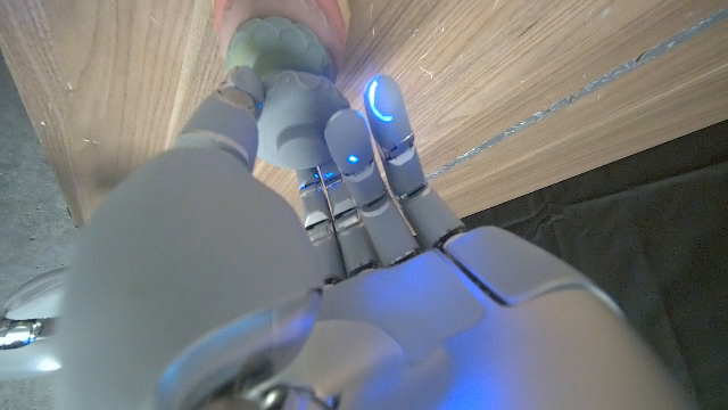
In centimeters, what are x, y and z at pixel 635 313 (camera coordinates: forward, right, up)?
(39.6, 43.1, -14.7)

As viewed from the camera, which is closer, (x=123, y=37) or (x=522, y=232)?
(x=123, y=37)

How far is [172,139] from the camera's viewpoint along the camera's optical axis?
0.983 ft

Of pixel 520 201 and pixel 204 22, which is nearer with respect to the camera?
pixel 204 22

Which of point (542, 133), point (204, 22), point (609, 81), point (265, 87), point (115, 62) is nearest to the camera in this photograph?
point (265, 87)

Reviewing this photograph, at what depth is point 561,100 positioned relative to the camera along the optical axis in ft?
0.976

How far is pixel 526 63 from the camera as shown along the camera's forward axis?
0.808 feet

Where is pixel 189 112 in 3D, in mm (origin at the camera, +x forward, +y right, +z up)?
(266, -177, 95)

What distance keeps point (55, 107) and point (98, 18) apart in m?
0.130

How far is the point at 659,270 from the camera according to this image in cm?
38.6

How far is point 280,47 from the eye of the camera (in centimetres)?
12.9

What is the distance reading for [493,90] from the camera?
10.77 inches

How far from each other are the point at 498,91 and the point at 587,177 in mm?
343

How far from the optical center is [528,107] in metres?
0.303

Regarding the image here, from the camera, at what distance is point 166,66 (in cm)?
21.8

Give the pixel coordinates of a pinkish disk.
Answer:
[330,14]

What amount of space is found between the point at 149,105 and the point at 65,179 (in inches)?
9.10

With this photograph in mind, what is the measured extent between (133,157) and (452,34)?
1.269 ft
